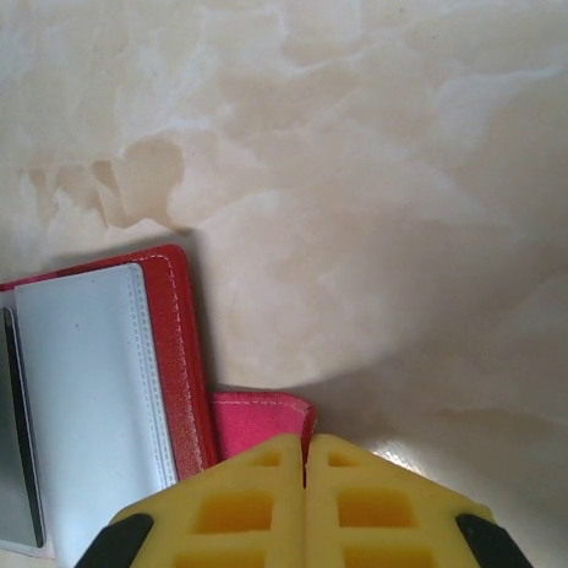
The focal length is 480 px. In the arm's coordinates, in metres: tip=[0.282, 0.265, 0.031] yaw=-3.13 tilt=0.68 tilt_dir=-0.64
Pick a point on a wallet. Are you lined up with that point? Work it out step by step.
Wallet: pixel (78, 409)
Going straight down, the gripper lands at: (354, 428)
Gap right in the image ≈ -0.088 m
Gap up in the image ≈ -0.008 m, after correcting for the viewing angle (in raw pixels, the point is above the landing spot)
Image right, in the arm's axes = (cos(yaw), sin(yaw)) = (cos(-3.13), sin(-3.13)) = (-1.000, -0.012)
Image up, in the arm's axes = (-sin(yaw), cos(yaw)) = (0.012, -1.000)
Move = gap right × image right + gap up × image up = -0.088 × (-1.000, -0.012) + (-0.008) × (0.012, -1.000) = (0.088, 0.009) m
Target = tip + move = (0.282, 0.265) + (0.088, 0.009) = (0.370, 0.274) m
Distance to move = √(0.088² + 0.009²) = 0.088 m
Lined up (within 0.02 m)? 0.088 ≥ 0.02, so no
